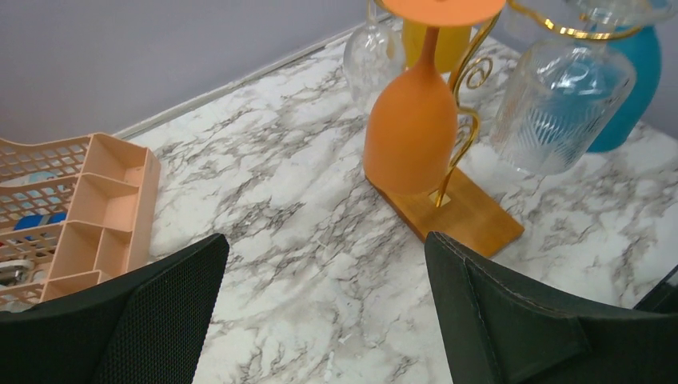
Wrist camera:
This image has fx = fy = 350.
What's the z-distance of pixel x=345, y=213 from the camera? Answer in cm. Tell me briefly.
In camera coordinates, pixel x=345, y=213 has a depth of 53 cm.
Estimate the distance between the camera and pixel x=27, y=36. Answer in cm. Tell me briefly.
Along the camera's viewing axis, pixel x=27, y=36 is 50 cm out.
Which one is more distant from the lens: pixel x=635, y=268 or pixel x=122, y=366? Use a full sentence.
Between pixel x=635, y=268 and pixel x=122, y=366, the object deeper in the scene is pixel x=635, y=268.
hey which is further back, pixel x=486, y=347 or pixel x=639, y=150
Use a full sentence.
Depth comparison of pixel x=486, y=347 and pixel x=639, y=150: the farther is pixel x=639, y=150.
Estimate the distance between the camera and pixel x=62, y=18. Answer in cm. Tell me briefly.
The range from the camera to pixel x=62, y=18 is 51 cm.
